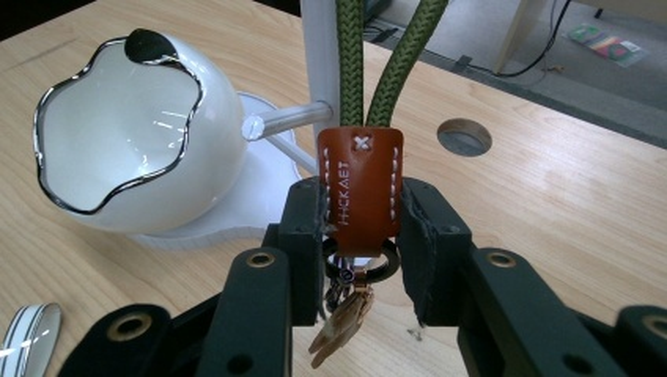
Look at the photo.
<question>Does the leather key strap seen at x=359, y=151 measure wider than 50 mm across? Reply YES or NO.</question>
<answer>NO</answer>
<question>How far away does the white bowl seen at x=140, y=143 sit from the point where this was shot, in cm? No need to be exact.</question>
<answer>27</answer>
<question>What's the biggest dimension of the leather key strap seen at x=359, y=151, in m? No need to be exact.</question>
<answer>0.03</answer>
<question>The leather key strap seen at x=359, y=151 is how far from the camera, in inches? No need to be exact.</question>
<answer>4</answer>
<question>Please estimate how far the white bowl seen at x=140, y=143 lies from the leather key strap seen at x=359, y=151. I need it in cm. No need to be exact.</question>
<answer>25</answer>
